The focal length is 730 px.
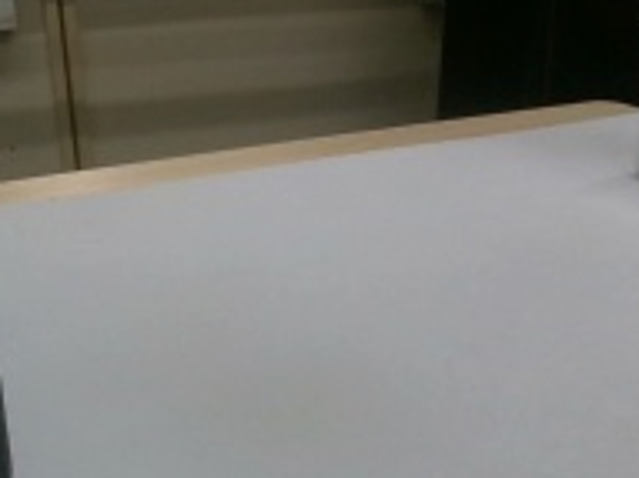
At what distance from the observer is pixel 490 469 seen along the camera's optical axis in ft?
0.78

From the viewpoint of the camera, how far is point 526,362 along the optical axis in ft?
0.97

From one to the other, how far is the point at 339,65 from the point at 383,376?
159.4cm

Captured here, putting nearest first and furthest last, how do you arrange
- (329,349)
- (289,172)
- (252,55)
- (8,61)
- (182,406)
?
(182,406) → (329,349) → (289,172) → (8,61) → (252,55)

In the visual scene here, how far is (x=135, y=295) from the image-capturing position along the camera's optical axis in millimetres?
325

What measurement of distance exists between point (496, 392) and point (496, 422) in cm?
1.8

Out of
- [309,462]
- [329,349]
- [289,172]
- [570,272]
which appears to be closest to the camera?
[309,462]

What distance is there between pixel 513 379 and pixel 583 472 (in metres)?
0.05

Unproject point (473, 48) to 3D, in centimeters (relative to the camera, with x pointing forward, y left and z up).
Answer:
(149.8, -30.2, 37.4)

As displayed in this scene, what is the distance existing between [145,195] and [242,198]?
2.29 inches

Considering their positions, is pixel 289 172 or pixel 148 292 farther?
pixel 289 172

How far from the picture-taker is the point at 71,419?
245mm

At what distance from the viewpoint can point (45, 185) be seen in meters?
0.50

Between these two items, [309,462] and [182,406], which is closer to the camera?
[309,462]

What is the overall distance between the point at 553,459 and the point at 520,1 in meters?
1.40

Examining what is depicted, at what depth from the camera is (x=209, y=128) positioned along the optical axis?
1.67 m

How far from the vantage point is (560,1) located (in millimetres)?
1512

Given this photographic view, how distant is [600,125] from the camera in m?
0.62

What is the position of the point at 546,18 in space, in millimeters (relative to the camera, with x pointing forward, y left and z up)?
(1539, -456, 442)

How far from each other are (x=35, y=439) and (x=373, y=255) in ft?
0.65

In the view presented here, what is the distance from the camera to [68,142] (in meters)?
1.50

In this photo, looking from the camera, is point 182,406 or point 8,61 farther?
point 8,61

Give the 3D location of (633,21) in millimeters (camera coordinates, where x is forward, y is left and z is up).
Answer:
(1380, -564, 388)
